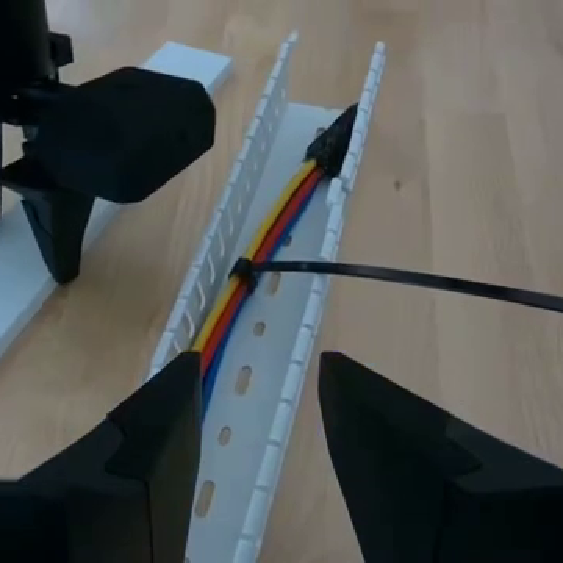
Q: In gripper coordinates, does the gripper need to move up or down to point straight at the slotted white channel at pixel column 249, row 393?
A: down
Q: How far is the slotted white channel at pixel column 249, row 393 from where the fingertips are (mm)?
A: 107
